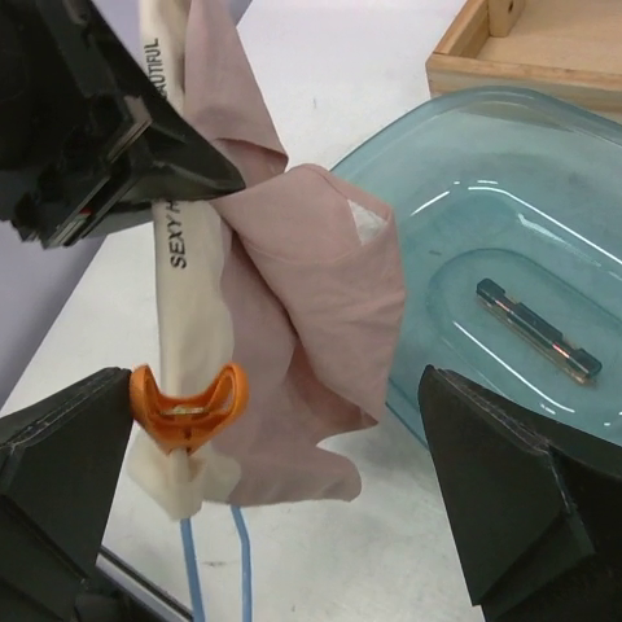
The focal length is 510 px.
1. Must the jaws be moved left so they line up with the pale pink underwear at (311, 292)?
no
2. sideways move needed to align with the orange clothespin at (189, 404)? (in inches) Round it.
1 in to the left
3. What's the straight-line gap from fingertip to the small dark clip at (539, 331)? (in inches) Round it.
approximately 12 in
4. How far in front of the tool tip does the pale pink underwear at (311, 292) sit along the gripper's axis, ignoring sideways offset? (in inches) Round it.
approximately 3 in
